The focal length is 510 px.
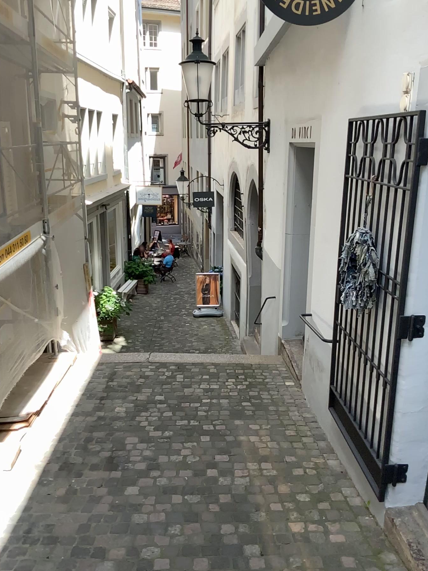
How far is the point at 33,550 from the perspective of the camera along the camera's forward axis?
270 cm

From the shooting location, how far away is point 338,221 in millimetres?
3703

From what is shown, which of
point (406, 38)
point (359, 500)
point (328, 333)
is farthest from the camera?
point (328, 333)

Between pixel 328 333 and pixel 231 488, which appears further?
pixel 328 333

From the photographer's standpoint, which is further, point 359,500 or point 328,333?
point 328,333

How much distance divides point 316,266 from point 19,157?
2.74m

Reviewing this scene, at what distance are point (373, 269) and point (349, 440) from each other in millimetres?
1380

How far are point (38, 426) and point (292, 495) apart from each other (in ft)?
7.15

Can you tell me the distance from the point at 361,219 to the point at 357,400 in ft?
3.70

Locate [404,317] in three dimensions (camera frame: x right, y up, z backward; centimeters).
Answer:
(95, -16, -253)

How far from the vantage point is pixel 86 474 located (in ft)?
11.4

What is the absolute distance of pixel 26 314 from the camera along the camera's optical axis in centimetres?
461

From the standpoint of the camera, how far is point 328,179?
3860 mm

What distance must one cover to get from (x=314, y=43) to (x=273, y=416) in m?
3.15

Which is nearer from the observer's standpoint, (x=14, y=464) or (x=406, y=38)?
(x=406, y=38)

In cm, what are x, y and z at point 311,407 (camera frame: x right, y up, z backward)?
(81, -100, -419)

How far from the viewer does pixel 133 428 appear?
4204 millimetres

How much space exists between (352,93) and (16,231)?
3043 millimetres

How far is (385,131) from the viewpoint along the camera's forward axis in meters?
2.70

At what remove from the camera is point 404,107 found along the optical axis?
2438 mm

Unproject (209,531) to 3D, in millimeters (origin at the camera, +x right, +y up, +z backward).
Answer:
(-24, -1367, -2849)

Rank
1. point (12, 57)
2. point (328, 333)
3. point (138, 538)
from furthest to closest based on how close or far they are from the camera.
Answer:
point (12, 57) > point (328, 333) > point (138, 538)

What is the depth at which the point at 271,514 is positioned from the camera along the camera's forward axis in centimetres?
301
